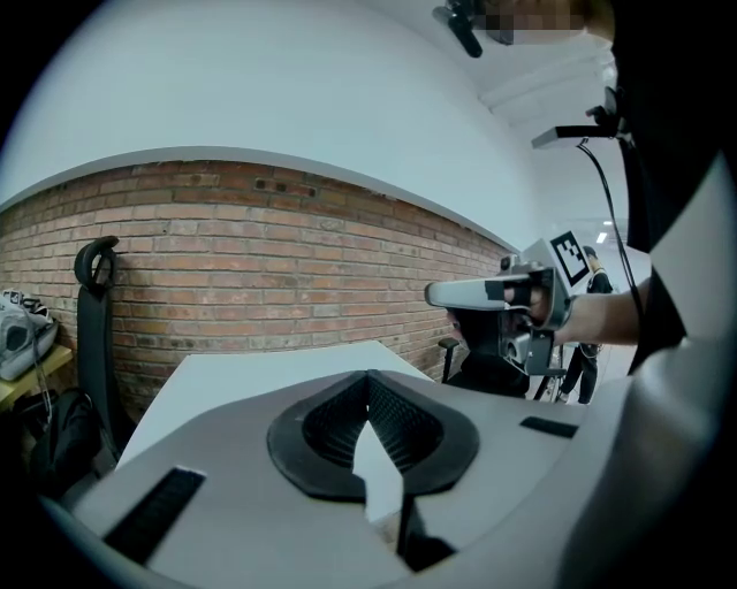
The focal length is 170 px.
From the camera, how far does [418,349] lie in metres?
0.96

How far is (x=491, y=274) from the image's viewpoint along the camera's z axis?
1333mm

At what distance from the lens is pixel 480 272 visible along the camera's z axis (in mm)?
1224

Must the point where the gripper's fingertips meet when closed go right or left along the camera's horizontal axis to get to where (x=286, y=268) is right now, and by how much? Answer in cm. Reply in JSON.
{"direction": "left", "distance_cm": 29.8}

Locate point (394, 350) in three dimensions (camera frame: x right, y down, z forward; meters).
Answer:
(0.133, 0.300, 0.868)

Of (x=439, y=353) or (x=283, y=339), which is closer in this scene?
(x=283, y=339)

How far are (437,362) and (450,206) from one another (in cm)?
96.0

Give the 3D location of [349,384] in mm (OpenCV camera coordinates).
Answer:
(-11, 54, 93)

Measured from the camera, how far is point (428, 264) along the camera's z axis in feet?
2.99

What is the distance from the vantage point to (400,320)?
86.0 cm

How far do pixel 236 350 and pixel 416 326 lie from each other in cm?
83.8

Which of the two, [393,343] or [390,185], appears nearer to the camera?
[390,185]

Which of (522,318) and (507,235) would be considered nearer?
(522,318)

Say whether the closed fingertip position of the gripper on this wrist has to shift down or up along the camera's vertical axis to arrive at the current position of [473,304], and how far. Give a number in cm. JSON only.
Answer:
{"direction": "up", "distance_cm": 4.2}

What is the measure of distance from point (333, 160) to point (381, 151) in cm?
20.7

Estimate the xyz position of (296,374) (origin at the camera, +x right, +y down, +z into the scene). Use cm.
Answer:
(-22.1, 25.2, 48.2)

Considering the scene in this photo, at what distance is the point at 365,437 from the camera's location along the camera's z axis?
0.29 metres

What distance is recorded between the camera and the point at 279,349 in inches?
23.30

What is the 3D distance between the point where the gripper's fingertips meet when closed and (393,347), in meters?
0.80

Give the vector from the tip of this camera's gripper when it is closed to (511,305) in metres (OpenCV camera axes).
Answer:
(0.134, -0.040, 0.034)

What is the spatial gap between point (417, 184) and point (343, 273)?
480 mm

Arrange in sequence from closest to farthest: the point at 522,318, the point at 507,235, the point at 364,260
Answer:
the point at 522,318
the point at 364,260
the point at 507,235

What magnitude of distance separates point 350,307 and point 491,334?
58.2 cm

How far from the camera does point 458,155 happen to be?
0.76 metres

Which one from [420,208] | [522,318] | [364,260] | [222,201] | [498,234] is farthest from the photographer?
[498,234]

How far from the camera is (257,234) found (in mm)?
510

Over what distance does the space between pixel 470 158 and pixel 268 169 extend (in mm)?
1100
